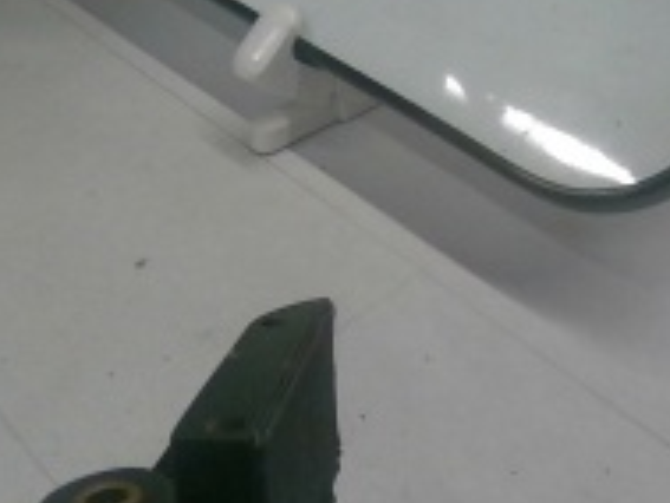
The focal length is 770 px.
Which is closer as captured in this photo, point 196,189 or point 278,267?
point 278,267

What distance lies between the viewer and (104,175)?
0.745 feet

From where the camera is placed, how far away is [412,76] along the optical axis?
191mm

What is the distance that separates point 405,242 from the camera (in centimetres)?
20.2

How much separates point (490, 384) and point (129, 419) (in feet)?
0.256

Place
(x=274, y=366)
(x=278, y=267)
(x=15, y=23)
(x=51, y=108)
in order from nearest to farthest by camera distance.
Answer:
(x=274, y=366), (x=278, y=267), (x=51, y=108), (x=15, y=23)

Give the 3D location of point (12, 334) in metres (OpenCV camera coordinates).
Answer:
(-0.073, 0.020, 0.188)

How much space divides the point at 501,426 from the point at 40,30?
21.3 cm

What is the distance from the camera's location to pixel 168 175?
226mm

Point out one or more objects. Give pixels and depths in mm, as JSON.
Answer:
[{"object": "small white clip", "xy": [278, 51], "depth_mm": 210}]

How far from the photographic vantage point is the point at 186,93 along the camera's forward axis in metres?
0.253

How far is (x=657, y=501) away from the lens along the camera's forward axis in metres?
0.145

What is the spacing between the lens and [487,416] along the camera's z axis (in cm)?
16.2

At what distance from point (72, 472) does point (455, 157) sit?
5.13 inches

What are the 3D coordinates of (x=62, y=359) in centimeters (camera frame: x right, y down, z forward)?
(-6.0, 2.5, 18.2)

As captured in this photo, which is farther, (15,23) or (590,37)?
(15,23)

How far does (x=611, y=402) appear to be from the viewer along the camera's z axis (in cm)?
16.2

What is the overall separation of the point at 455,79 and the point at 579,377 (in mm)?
76
